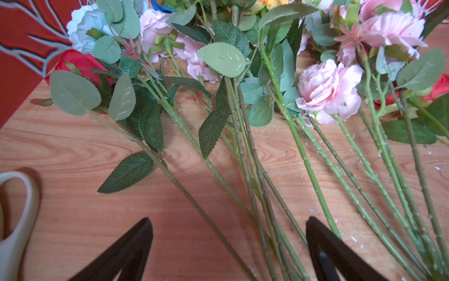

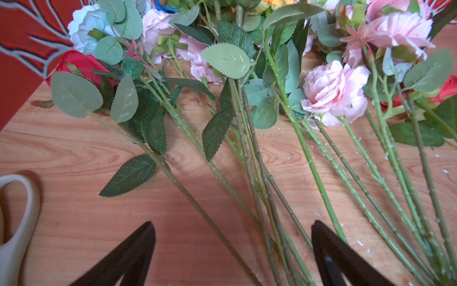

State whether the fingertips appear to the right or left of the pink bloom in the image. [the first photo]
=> left
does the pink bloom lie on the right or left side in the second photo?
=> right
